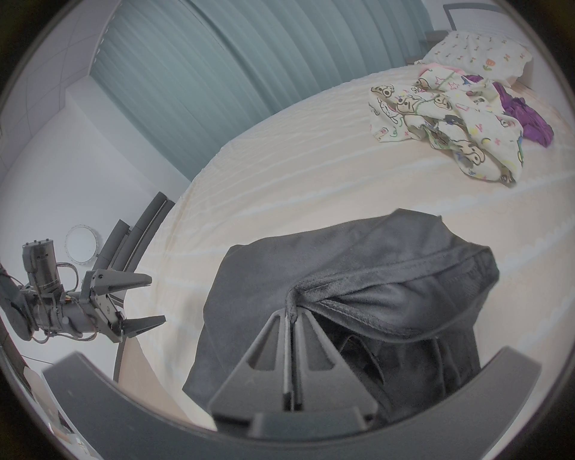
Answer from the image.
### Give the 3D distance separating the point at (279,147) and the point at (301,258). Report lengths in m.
Best guess: 0.404 metres.

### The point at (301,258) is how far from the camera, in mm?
The depth is 158 millimetres.

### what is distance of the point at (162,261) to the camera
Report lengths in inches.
It's about 17.0 inches away.

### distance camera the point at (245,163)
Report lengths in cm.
The depth is 53.0 centimetres.

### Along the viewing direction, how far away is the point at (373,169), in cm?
About 20.5 centimetres from the camera.

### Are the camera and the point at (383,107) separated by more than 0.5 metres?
Nope.

